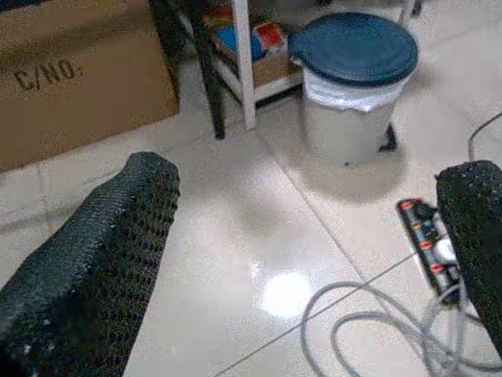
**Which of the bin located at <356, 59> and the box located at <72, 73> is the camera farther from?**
Comparing the box located at <72, 73> and the bin located at <356, 59>, the more distant object is the box.

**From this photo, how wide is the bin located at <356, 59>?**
From the image, the width of the bin located at <356, 59> is estimated at 214 mm.

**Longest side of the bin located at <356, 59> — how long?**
In the real world, the longest dimension of the bin located at <356, 59> is about 361 mm.

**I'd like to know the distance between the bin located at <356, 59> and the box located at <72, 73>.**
The distance from the bin located at <356, 59> to the box located at <72, 73> is 638 mm.

